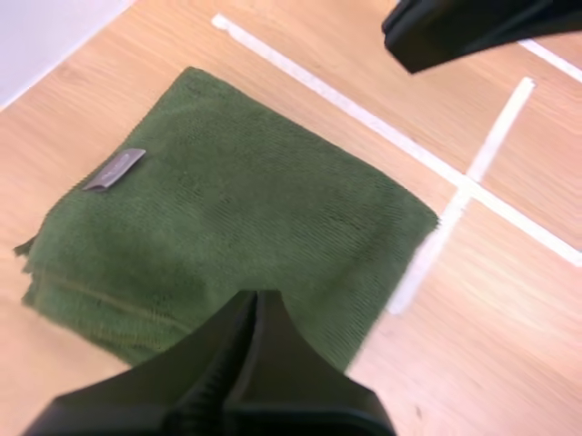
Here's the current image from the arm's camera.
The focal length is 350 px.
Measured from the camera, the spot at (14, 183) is 9 inches away.
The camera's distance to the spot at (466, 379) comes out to 9 inches.
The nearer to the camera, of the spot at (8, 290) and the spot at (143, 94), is the spot at (8, 290).
